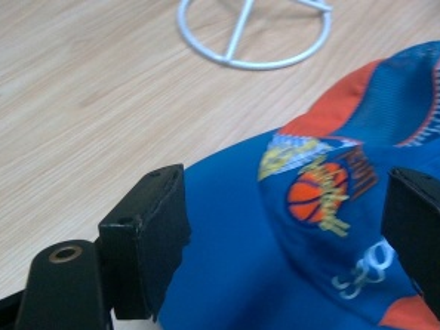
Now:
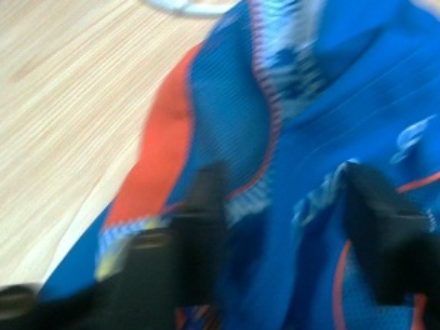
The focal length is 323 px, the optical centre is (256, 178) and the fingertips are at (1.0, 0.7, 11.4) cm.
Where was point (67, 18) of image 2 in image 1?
[130, 61]
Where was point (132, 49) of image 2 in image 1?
[183, 89]
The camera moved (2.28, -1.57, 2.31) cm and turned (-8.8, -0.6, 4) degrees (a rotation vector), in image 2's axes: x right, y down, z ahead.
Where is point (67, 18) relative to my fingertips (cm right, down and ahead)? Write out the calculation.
In image 1: (130, 61)
Lens distortion: small
With the camera's turn undone = (130, 61) rotated by (8.8, 0.6, -4) degrees = (115, 12)
Disparity in x = 115 - 67 = 48 px
Pixels from centre = 115 - 256 = -141 px
Depth = (focal length × move right - pixels from centre × move ahead) / disparity = (323 × 2.28 - (-141) × 2.31) / 48 = (736.44 - (-325.71)) / 48 = 1062.15 / 48 = 22.1 cm
Right of the camera ≈ -13.1 cm
Down from the camera ≈ -11.1 cm
From the fingertips = (right, down, depth) - fingertips = (-13.1, -11.1, 22.1) - (1.0, 0.7, 11.4) = (-14.1, -11.8, 10.7) cm
Is that point where the fingertips would close? no
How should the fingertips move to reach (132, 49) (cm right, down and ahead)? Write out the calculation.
In image 1: (183, 89)
Lens distortion: small
With the camera's turn undone = (183, 89) rotated by (8.8, 0.6, -4) degrees = (174, 39)
Disparity in x = 174 - 132 = 42 px
Pixels from centre = 174 - 256 = -82 px
Depth = (focal length × move right - pixels from centre × move ahead) / disparity = (323 × 2.28 - (-82) × 2.31) / 42 = (736.44 - (-189.42)) / 42 = 925.86 / 42 = 22.0 cm
Right of the camera = (x - centre x) × depth / focal length = (132 - 256) × 22.0 / 323 = -8.4 cm
Down from the camera = (y - centre y) × depth / focal length = (49 - 178) × 22.0 / 323 = -8.8 cm
From the fingertips = (right, down, depth) - fingertips = (-8.4, -8.8, 22.0) - (1.0, 0.7, 11.4) = (-9.4, -9.5, 10.6) cm
Is that point where the fingertips would close? no
